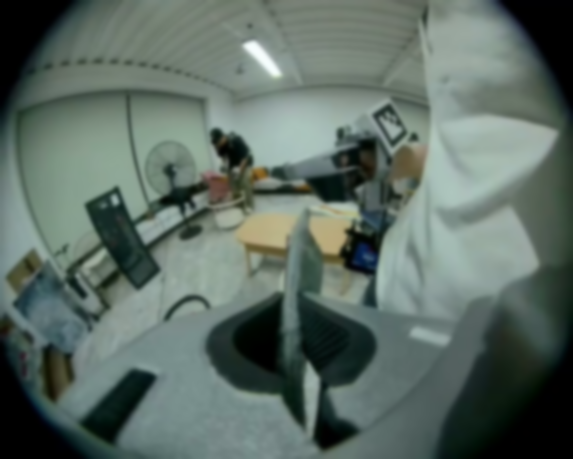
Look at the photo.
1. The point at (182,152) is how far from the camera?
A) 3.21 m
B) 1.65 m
B) 1.65 m
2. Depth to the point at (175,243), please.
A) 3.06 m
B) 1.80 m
B) 1.80 m
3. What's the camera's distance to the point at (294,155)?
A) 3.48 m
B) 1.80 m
A) 3.48 m
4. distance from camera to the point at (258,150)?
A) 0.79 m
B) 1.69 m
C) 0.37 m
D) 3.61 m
D) 3.61 m
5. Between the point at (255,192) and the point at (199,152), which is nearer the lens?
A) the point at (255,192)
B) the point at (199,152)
B) the point at (199,152)
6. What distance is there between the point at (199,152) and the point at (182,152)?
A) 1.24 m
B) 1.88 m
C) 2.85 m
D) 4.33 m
A) 1.24 m
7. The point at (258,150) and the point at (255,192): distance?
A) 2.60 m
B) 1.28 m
B) 1.28 m
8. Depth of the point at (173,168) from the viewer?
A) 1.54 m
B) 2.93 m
A) 1.54 m
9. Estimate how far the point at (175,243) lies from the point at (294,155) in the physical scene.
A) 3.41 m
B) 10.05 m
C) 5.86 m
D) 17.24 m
A) 3.41 m
